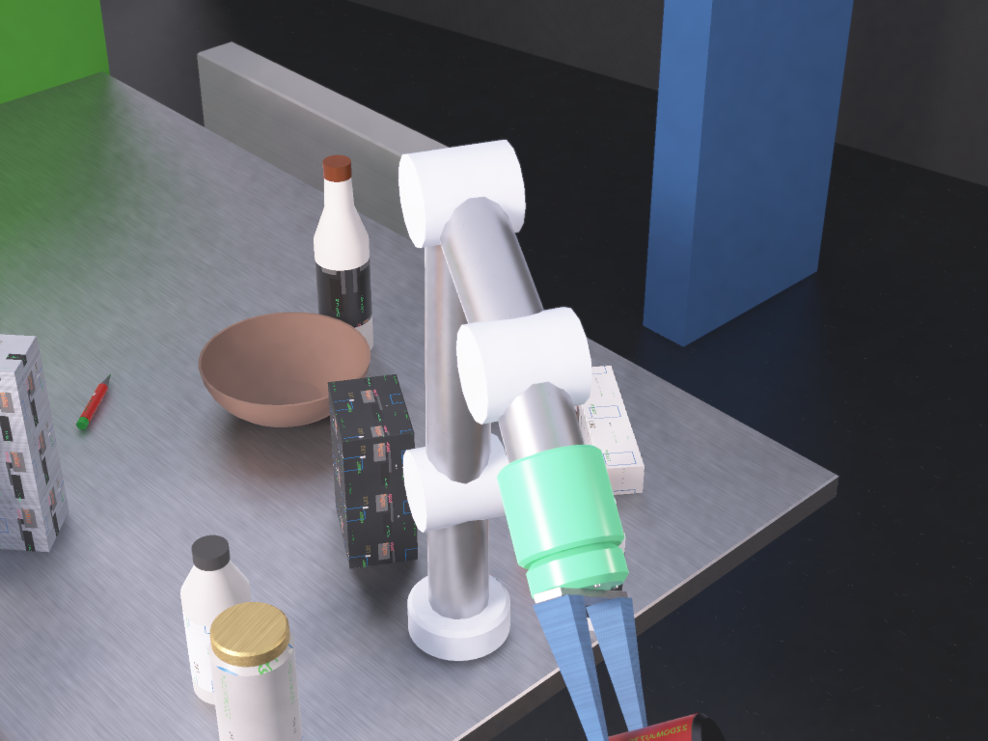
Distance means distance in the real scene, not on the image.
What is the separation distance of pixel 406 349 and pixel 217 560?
22.39 inches

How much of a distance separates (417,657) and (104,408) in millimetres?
513

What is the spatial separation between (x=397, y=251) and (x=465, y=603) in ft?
2.33

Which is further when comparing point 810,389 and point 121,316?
point 810,389

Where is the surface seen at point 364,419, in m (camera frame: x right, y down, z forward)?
(-0.117, 0.044, 1.459)

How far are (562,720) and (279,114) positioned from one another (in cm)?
120.1

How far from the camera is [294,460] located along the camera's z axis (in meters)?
1.65

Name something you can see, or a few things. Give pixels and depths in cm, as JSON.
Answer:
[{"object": "marker", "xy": [93, 404], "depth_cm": 171.6}, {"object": "bottle", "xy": [343, 253], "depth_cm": 173.4}]

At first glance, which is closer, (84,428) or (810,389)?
(84,428)

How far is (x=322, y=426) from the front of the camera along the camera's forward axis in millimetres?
1703

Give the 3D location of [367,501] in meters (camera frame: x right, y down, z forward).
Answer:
(-0.116, 0.119, 1.474)

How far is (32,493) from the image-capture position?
149.3 centimetres

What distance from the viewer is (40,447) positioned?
4.895ft

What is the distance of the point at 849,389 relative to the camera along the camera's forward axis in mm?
3018

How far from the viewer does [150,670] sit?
140.4 centimetres

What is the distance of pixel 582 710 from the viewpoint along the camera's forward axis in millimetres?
1021

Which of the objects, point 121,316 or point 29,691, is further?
point 121,316

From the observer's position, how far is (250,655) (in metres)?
1.23
